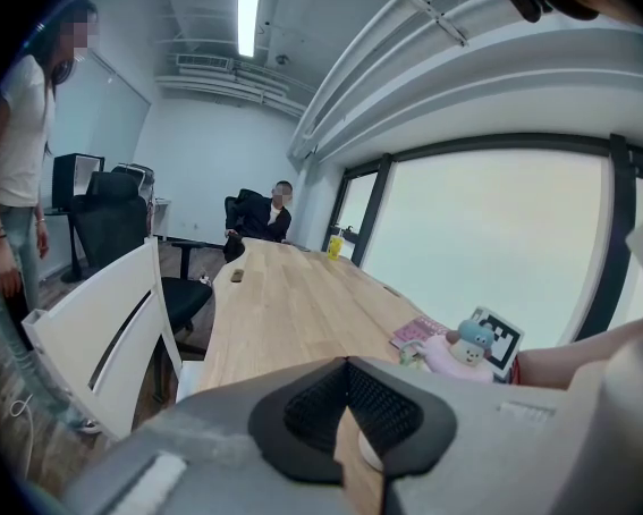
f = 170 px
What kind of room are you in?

An office or meeting room

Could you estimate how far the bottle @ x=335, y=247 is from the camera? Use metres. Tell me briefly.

Roughly 1.126 metres.

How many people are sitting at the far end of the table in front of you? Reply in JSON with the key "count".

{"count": 1}

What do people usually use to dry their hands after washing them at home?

A towel

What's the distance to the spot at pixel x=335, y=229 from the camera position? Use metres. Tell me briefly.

I'd say 2.320 metres.

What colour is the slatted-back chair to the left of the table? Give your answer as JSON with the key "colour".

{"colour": "white"}

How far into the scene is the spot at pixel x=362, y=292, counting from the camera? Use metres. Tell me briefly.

0.681 metres.

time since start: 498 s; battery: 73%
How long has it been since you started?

498 seconds

